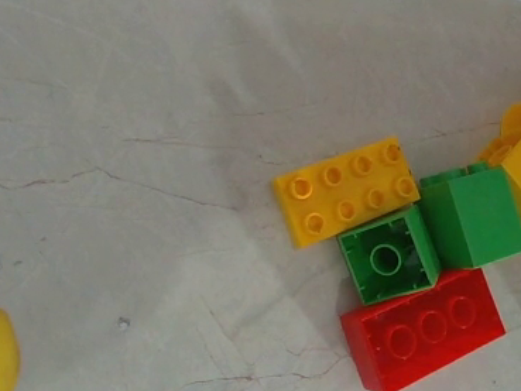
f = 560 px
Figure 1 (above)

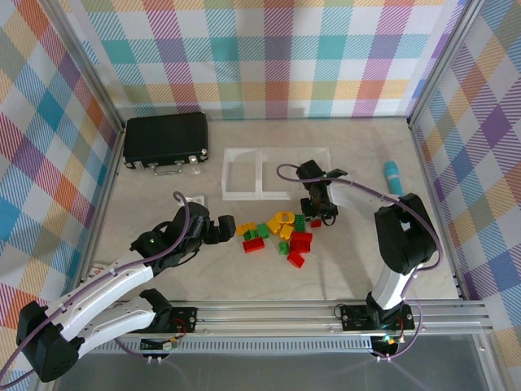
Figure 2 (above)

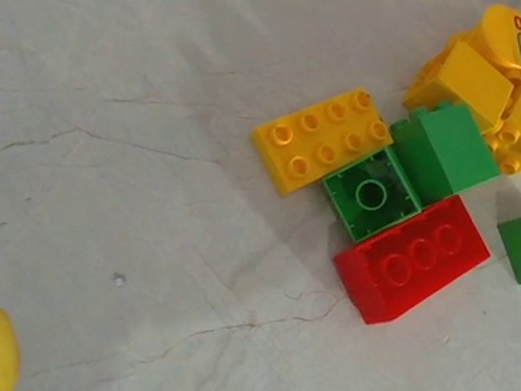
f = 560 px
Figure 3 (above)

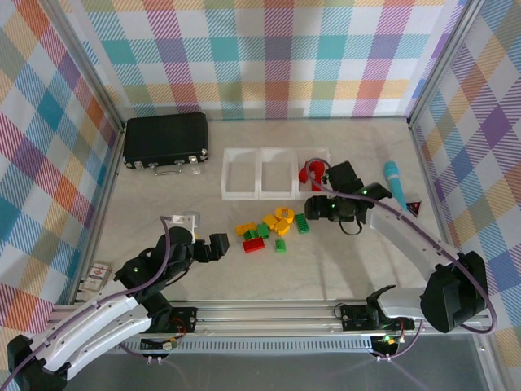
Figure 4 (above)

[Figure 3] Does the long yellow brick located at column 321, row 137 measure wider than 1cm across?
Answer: yep
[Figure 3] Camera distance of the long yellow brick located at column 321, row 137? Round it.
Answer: 25cm
